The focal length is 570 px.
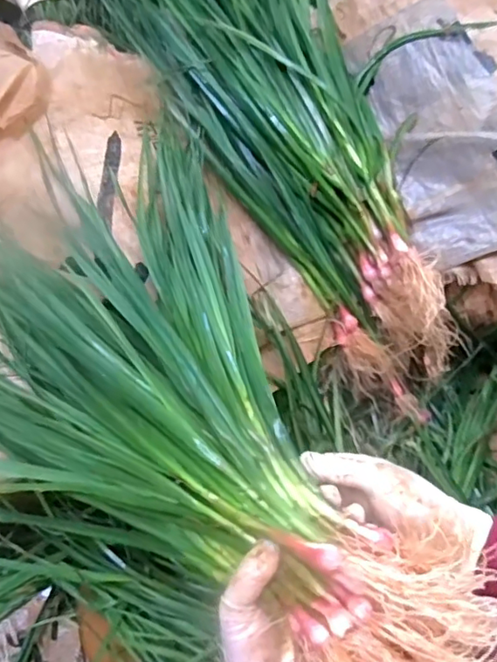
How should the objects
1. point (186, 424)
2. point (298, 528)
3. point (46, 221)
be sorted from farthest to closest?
1. point (46, 221)
2. point (186, 424)
3. point (298, 528)

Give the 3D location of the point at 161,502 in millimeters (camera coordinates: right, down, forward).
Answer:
(-66, 128, 431)

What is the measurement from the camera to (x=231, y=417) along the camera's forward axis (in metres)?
0.418

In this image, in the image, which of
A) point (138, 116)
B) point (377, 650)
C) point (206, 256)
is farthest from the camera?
point (138, 116)

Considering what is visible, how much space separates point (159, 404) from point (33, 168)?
325mm

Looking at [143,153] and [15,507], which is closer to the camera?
[15,507]

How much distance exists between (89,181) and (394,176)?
34.9 centimetres

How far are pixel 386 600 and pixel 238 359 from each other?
0.650 ft

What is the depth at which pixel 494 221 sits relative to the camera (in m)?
0.638

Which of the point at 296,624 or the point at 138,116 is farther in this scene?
the point at 138,116

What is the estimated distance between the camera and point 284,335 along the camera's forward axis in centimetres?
63.7

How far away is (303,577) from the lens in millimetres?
365

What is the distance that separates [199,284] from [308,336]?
0.202 meters

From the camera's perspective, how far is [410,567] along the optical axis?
35.9cm

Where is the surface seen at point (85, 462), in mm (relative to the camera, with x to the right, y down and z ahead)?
(-134, 108, 467)

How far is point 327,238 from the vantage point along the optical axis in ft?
2.192

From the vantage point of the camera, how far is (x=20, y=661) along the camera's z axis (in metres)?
0.653

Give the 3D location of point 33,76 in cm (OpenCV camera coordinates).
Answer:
(-23.7, -28.1, 60.2)

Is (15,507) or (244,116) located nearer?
(15,507)

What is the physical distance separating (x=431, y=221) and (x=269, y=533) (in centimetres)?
44.2

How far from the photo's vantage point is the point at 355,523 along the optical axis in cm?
37.9

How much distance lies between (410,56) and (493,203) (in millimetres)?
195

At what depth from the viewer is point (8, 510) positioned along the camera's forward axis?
55.8 centimetres
